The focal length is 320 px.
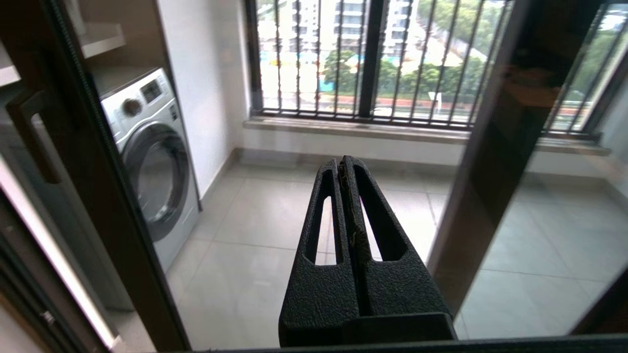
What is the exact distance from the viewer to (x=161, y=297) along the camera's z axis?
2.184ft

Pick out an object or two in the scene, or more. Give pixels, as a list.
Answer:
- handle (32, 138)

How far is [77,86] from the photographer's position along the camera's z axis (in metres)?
0.41

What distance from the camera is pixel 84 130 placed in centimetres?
44.0

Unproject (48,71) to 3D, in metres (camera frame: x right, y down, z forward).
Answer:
(-0.335, -0.135, 0.394)

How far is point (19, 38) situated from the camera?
0.37 m

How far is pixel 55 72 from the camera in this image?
39.7cm

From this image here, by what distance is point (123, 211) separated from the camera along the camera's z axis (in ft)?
1.73

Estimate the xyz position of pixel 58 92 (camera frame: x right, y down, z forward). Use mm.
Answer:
(-336, -112, 409)

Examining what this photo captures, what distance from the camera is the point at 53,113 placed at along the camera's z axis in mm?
420

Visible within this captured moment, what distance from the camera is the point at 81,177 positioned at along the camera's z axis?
481mm
